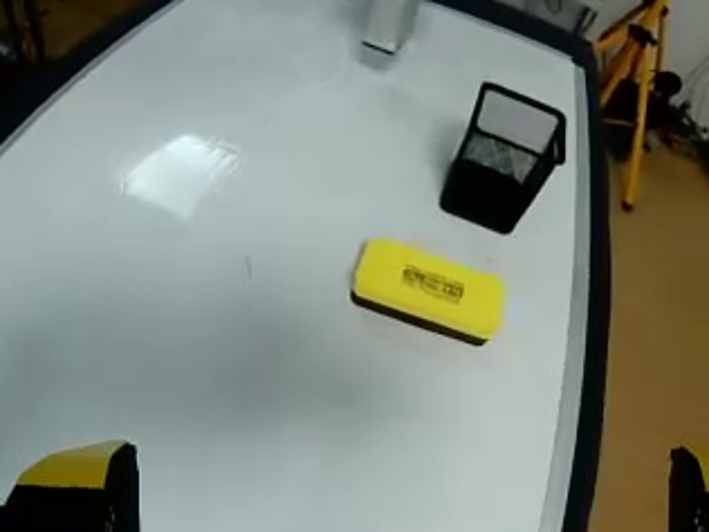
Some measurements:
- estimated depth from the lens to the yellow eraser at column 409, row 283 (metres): 0.34
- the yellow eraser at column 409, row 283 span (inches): 4
